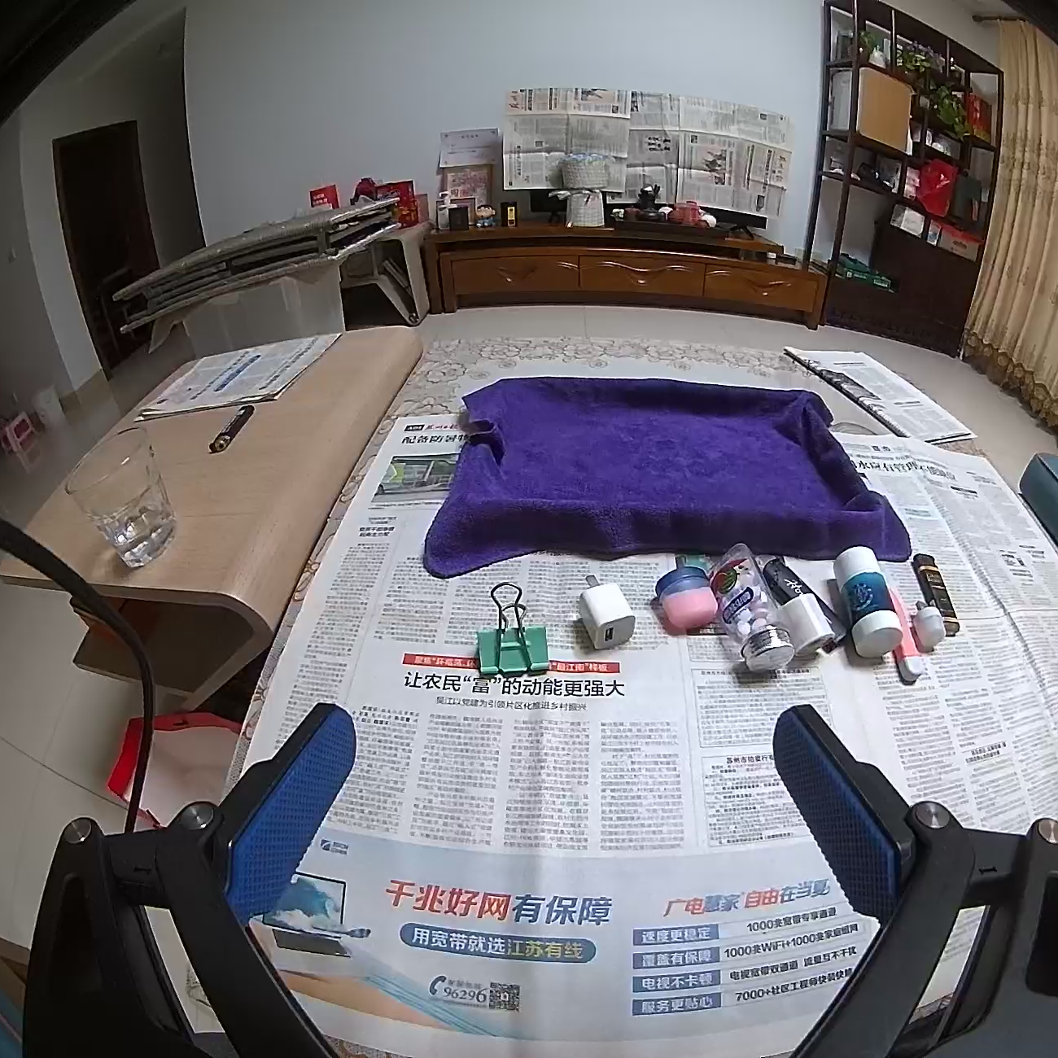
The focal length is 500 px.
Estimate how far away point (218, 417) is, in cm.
44.8
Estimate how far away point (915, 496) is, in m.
0.42
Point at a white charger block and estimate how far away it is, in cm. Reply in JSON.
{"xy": [606, 624], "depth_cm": 29.1}
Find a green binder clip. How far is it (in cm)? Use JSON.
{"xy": [511, 644], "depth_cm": 29.2}
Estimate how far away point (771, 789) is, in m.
0.24
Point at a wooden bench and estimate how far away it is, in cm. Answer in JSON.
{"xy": [249, 520], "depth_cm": 33.2}
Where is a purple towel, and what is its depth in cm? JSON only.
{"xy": [655, 471], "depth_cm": 42.7}
